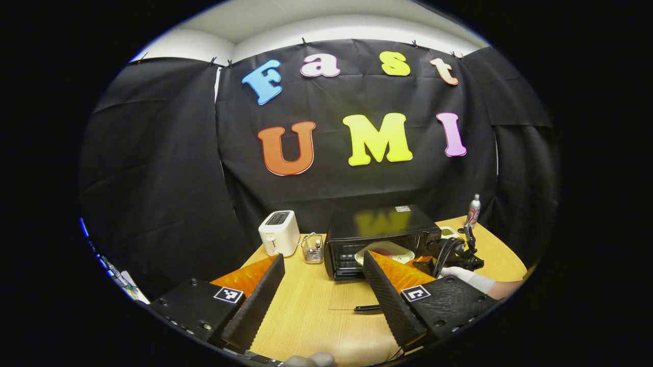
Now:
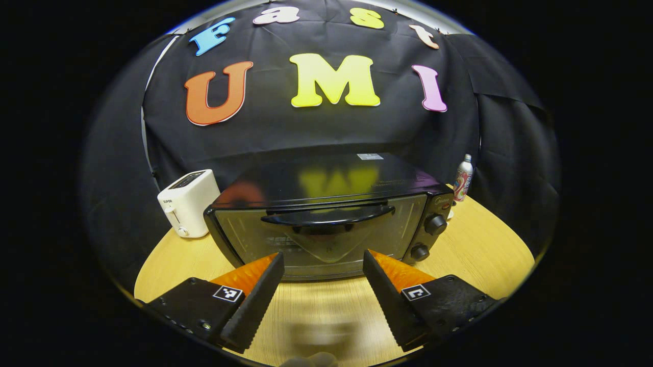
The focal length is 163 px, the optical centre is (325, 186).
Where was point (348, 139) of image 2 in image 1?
[390, 189]
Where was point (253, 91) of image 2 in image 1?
[320, 151]
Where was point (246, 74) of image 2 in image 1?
[311, 134]
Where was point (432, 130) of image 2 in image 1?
[455, 171]
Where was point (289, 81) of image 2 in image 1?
[344, 141]
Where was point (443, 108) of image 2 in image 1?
[463, 152]
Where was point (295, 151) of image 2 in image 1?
[353, 197]
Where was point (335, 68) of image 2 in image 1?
[378, 129]
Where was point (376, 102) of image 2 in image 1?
[410, 156]
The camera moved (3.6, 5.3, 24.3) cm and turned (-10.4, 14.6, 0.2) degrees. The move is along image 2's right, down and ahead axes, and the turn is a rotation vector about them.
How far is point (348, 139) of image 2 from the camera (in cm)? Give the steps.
Match in image 1: (390, 189)
Lens distortion: too large to triangulate
Depth ≈ 53.5 cm
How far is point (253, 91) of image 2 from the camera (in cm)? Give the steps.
Match in image 1: (320, 151)
Lens distortion: too large to triangulate
Depth ≈ 42.4 cm
